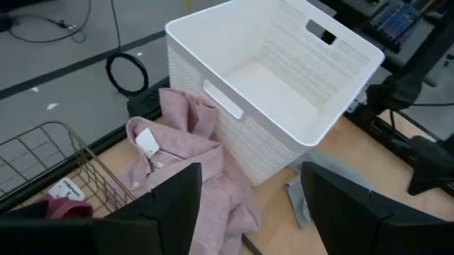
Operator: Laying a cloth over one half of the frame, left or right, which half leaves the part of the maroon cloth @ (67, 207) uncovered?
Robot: right
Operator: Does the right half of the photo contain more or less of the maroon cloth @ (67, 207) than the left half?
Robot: less
